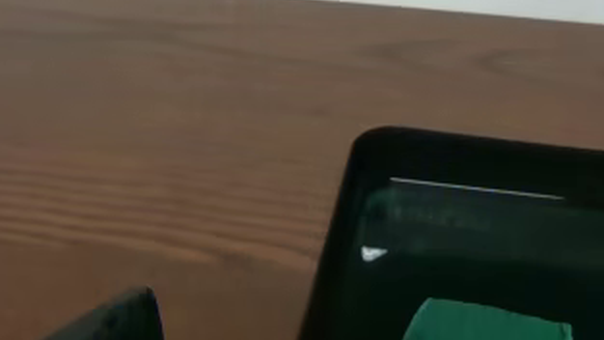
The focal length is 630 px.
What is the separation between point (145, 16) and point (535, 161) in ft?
1.252

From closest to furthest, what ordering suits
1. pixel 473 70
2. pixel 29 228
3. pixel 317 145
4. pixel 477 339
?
pixel 477 339 → pixel 29 228 → pixel 317 145 → pixel 473 70

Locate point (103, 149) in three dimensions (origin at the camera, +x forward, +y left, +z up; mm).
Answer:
(418, 121, 14)

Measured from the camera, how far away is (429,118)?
437mm

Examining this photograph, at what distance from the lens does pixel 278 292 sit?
12.57 inches

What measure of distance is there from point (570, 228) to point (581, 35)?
0.276m

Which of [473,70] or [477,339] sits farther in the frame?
[473,70]

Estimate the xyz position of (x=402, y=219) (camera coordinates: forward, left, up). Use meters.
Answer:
(0.350, -0.057, -0.027)

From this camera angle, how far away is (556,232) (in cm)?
33.7

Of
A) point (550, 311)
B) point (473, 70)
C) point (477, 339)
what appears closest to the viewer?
point (477, 339)

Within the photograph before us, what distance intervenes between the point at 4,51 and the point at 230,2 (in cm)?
19.0

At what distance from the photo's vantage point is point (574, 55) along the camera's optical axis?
1.669ft

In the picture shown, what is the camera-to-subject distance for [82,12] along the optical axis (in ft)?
1.916

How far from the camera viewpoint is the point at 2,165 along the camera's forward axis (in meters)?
0.409

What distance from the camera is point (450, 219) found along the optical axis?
0.348m

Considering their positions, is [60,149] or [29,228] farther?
[60,149]

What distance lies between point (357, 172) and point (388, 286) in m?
0.065

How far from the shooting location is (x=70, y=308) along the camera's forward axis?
1.048 ft

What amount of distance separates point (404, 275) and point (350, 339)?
46mm

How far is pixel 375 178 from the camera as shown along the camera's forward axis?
0.362 m

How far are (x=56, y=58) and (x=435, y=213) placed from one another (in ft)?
1.078

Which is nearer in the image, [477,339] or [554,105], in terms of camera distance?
[477,339]

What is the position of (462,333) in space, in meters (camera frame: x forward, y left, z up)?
(0.256, -0.066, -0.066)
